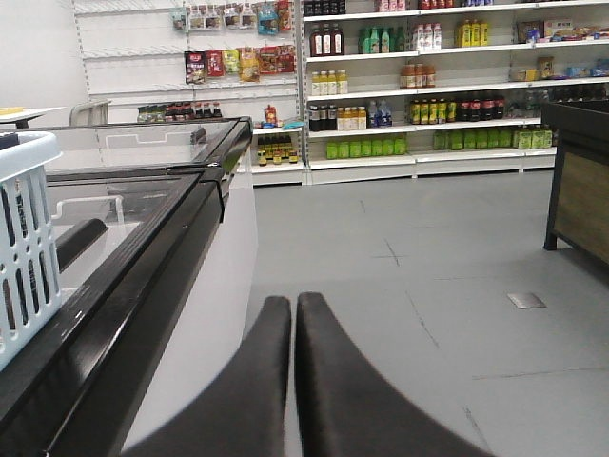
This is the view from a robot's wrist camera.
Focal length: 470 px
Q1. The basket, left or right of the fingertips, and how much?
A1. The arm's lateral step to align the jaws with the basket is 7.8 inches to the left.

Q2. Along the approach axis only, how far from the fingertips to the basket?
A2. The fingertips would come level with the basket after a forward move of 8.7 inches.

